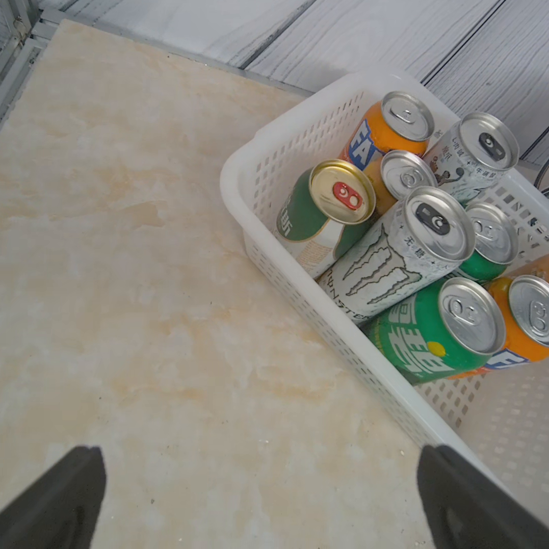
Depth-wise, along the approach, the basket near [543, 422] lies in front of the fingers by 5.1 in.
Relative to the end effector, the silver can near [418, 241] falls on the right.
The side offset from the fingertips to the basket works out to 9.5 in right.
Seen from the camera, the silver can near [418, 241] lies at a depth of 8.7 in.
